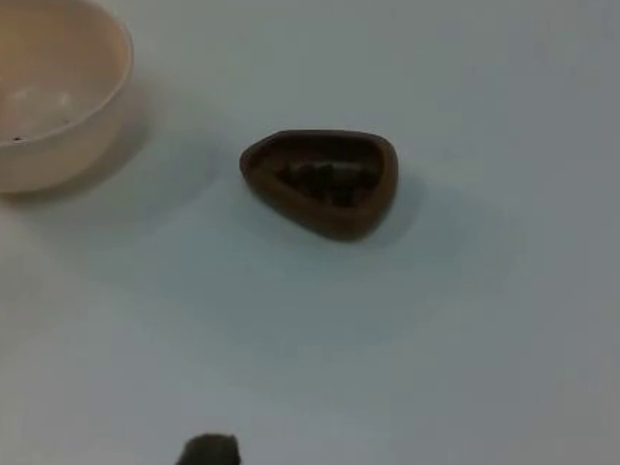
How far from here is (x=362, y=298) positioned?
1.597ft

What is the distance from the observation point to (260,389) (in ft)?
1.462

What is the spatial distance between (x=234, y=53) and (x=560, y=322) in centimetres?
30.1

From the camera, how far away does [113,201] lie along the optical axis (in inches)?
21.08

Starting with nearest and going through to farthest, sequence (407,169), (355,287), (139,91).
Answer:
1. (355,287)
2. (407,169)
3. (139,91)

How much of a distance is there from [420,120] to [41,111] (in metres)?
0.250

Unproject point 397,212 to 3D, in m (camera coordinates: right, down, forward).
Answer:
(0.052, -0.012, 0.531)

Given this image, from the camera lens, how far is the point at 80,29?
0.565 metres

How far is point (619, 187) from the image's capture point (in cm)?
54.6

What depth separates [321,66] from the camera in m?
0.625

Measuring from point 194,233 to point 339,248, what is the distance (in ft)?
0.279

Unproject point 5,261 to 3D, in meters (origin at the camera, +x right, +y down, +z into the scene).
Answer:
(-0.174, 0.017, 0.503)

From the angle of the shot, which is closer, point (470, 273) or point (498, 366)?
point (498, 366)

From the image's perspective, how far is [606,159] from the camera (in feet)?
1.844

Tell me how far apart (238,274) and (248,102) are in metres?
0.150

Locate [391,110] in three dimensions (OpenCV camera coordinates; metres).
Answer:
(0.054, -0.081, 0.594)

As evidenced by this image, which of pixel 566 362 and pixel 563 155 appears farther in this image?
pixel 563 155

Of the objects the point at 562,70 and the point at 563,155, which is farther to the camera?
the point at 562,70

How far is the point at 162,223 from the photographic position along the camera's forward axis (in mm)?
524

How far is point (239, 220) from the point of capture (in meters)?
0.526

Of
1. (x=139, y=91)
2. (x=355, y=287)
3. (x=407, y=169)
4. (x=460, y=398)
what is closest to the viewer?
(x=460, y=398)

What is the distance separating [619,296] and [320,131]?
194 mm

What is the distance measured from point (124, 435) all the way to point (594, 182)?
1.033ft
